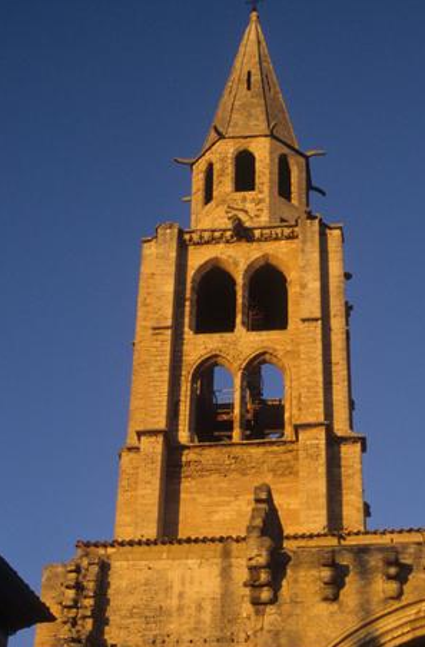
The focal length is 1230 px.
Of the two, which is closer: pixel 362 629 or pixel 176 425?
pixel 362 629

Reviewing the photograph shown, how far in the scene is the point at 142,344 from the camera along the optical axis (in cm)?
2735

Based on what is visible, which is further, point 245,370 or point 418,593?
point 245,370

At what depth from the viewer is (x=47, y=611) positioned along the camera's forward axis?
14.8 metres

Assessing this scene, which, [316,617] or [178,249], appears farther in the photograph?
[178,249]

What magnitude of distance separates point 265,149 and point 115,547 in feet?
43.9

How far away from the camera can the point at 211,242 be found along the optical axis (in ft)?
95.5

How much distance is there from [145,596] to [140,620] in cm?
45

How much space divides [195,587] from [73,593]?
6.59 feet

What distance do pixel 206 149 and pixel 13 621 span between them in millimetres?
19879

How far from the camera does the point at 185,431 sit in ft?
84.5

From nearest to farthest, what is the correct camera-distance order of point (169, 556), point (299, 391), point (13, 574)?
1. point (13, 574)
2. point (169, 556)
3. point (299, 391)

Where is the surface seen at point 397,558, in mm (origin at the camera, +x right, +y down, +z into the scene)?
(2172, 2770, 14443)

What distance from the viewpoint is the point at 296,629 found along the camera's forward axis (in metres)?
14.2

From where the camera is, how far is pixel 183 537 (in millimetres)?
23475

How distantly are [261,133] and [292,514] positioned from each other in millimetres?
11710

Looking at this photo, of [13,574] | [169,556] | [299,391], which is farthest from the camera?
[299,391]

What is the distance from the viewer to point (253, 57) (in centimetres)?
3481

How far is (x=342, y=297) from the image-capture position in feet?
90.8

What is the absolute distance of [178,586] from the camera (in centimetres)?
2038

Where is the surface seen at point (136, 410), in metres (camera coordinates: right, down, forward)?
(-1.61, 1.84, 26.17)

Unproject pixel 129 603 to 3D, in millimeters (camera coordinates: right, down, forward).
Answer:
(-1380, 4651, 20466)

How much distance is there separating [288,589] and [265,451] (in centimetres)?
1068
